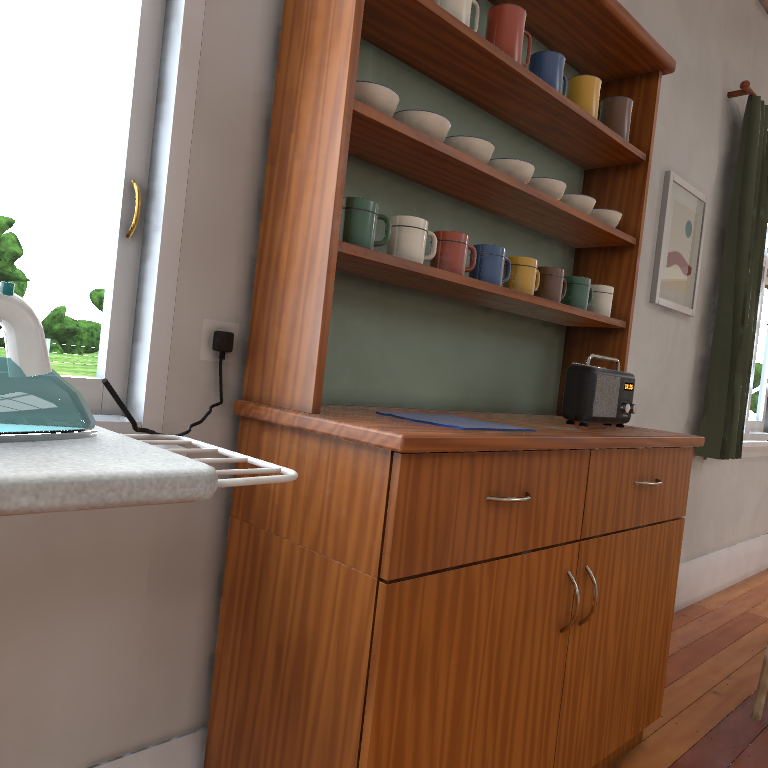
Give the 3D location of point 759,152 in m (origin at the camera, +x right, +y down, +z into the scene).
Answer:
(1.686, -1.039, 2.987)

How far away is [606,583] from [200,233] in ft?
3.865

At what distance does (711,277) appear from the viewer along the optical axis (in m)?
3.066

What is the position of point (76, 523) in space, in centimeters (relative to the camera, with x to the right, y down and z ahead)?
(-52.2, 23.7, 112.9)

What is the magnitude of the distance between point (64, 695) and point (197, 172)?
0.950 meters

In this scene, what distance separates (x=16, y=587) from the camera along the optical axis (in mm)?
1072

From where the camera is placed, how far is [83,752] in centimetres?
117.6

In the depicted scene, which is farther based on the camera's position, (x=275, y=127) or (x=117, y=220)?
(x=275, y=127)

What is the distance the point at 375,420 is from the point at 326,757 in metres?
0.556

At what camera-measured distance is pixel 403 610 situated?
3.429 ft

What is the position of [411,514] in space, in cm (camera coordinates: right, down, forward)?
(4.3, 20.3, 103.7)

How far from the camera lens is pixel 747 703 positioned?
222.5 cm

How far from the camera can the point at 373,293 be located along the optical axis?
59.94 inches

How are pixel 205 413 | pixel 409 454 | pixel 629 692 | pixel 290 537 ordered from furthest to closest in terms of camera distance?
pixel 629 692
pixel 205 413
pixel 290 537
pixel 409 454

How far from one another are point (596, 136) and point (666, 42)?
1035mm

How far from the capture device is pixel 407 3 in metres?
1.271

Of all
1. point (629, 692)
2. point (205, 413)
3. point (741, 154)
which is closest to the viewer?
point (205, 413)

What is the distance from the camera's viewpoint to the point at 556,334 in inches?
82.64

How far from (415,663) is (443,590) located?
0.123 metres

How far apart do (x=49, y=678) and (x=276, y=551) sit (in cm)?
42.5

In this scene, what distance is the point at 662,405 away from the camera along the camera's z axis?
281.3 centimetres

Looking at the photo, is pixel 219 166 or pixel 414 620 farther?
pixel 219 166

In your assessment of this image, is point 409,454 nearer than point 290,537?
Yes
